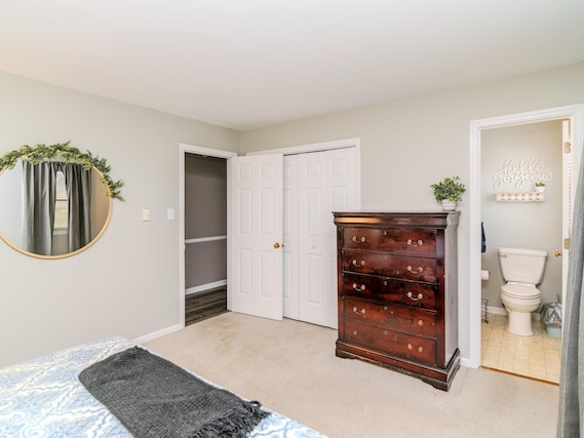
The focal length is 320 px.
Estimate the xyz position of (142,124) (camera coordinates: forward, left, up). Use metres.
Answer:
(3.26, 1.53, 0.96)

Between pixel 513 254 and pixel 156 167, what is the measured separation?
13.6 ft

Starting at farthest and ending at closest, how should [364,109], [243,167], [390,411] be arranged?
[243,167], [364,109], [390,411]

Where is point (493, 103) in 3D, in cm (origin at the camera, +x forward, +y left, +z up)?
(273, -167, 96)

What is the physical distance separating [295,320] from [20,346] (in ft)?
8.61

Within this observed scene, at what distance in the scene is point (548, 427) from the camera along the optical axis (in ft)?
6.67

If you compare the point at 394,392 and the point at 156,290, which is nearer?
the point at 394,392

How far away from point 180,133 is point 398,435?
11.1 feet

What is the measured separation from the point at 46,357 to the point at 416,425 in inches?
85.0

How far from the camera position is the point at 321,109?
11.3 ft

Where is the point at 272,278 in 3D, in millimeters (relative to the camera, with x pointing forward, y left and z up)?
(3968, 243, -730)

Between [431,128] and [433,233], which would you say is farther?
[431,128]

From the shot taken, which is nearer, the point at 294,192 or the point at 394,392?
the point at 394,392

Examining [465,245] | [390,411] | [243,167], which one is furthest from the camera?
[243,167]

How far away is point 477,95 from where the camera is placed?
279 centimetres

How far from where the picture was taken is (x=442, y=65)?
242cm

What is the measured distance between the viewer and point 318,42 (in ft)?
6.76

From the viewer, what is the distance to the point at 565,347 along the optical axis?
1269mm

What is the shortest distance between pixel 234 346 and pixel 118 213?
67.6 inches

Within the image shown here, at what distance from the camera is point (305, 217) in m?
3.86

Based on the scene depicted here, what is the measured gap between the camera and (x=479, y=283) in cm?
285

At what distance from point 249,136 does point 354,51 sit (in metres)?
2.37

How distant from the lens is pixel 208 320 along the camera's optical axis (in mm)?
3923
